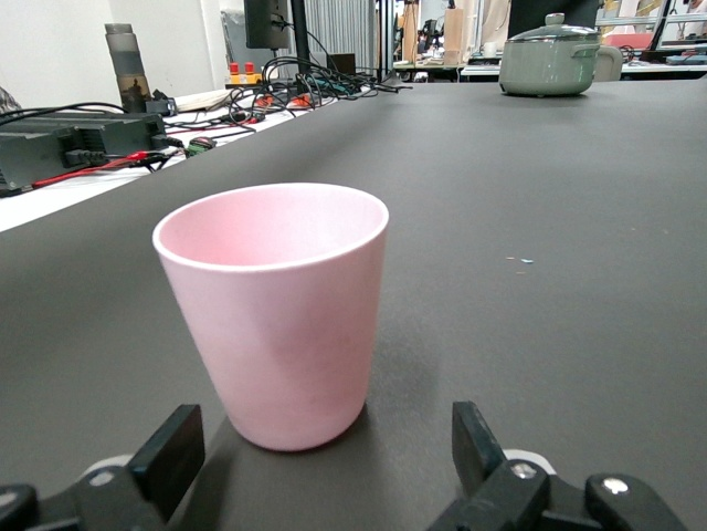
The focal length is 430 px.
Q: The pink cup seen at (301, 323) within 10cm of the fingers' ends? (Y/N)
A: Y
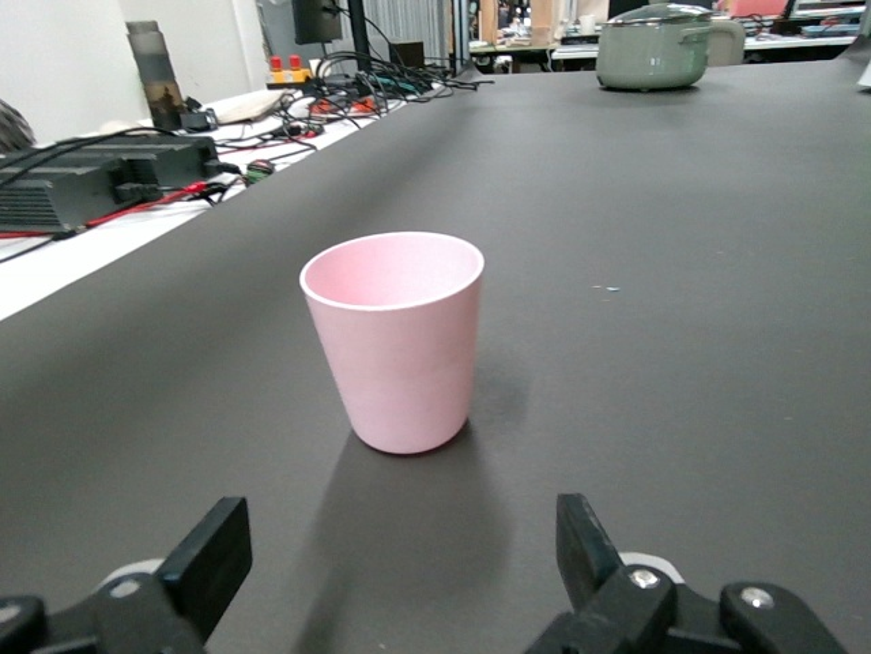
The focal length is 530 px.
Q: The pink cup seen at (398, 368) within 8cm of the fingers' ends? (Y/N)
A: Y
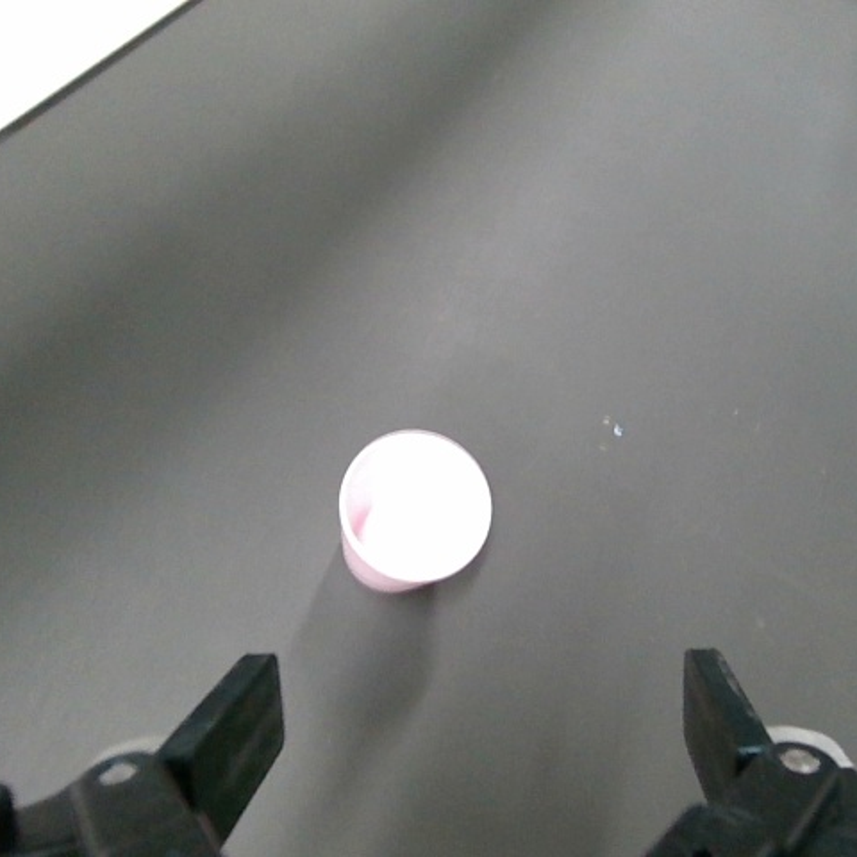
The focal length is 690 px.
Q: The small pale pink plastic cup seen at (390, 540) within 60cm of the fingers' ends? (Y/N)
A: Y
